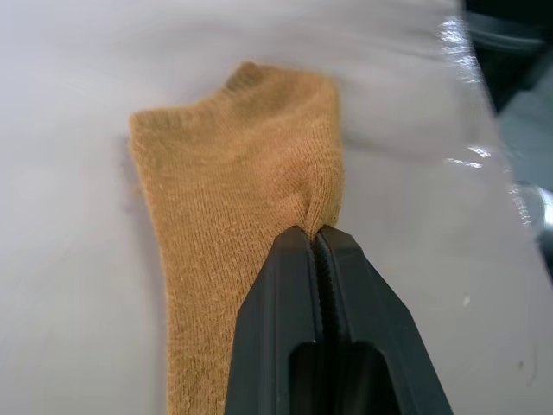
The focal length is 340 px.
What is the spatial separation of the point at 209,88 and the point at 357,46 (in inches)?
4.13

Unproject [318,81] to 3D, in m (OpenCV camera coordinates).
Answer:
(0.020, -0.060, 0.161)

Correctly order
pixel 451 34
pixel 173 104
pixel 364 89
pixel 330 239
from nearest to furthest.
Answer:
pixel 330 239
pixel 173 104
pixel 364 89
pixel 451 34

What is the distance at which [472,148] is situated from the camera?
0.18 m

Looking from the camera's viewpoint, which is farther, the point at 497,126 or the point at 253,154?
the point at 497,126

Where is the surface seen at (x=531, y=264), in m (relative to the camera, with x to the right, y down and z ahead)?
(0.106, 0.023, 0.140)

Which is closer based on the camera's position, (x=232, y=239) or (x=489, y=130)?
(x=232, y=239)

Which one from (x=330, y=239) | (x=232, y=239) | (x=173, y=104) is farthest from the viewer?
(x=173, y=104)

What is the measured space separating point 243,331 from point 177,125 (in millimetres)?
104

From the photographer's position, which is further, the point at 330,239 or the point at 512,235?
the point at 512,235

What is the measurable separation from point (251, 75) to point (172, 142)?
5.7 centimetres

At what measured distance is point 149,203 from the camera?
0.12 m

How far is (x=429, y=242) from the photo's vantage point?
137mm

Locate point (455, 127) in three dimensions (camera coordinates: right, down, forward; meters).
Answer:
(0.097, -0.045, 0.184)

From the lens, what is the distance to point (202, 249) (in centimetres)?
10.6

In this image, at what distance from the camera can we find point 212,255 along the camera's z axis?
10.5 centimetres

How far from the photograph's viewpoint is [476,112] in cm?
19.4

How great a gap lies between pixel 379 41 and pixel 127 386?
232 millimetres

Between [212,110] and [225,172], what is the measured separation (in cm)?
3.9

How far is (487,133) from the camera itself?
18.6 cm

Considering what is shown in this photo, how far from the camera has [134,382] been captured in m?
0.09

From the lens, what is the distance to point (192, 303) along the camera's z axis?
0.10 metres
